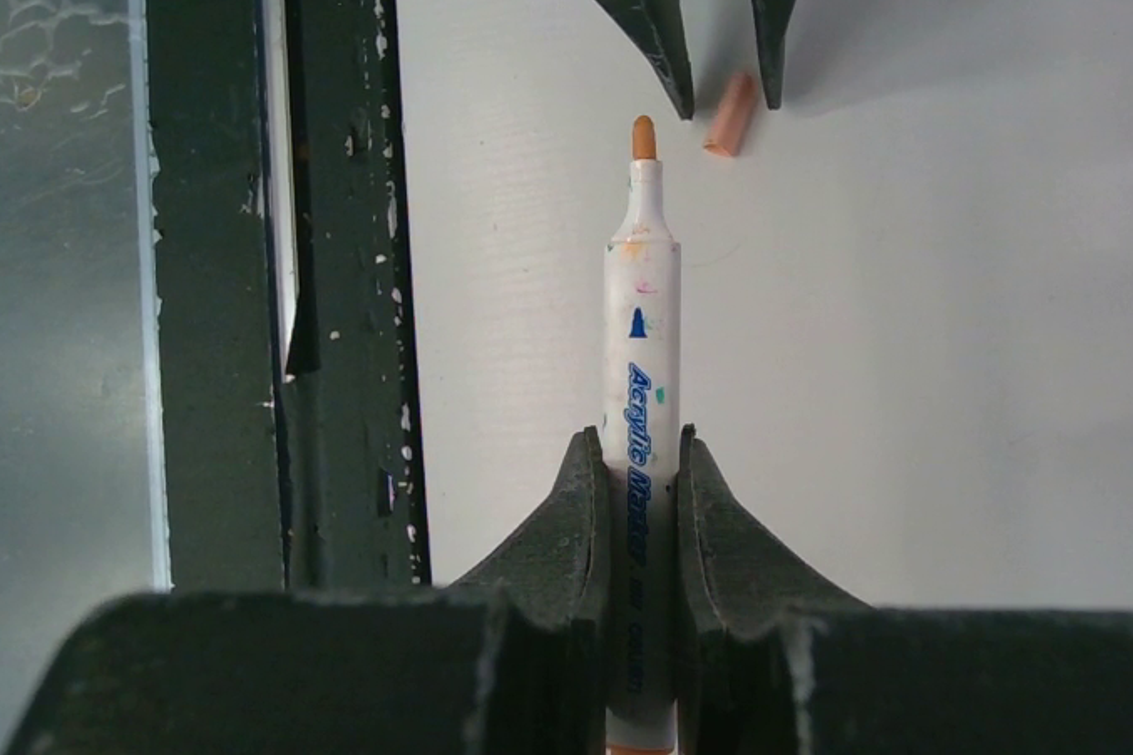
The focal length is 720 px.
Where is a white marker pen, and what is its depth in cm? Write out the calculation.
Pixel: (638, 365)
Opposite edges: (603, 443), (676, 444)
Apparent size = √((676 − 603)² + (444 − 443)²) = 73 px
Real size ≈ 1.2 cm
Depth = focal length × real size / apparent size = 720 × 1.2 / 73 = 11.8 cm
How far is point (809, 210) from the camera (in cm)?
27.7
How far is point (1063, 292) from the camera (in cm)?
25.9
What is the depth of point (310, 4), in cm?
32.0
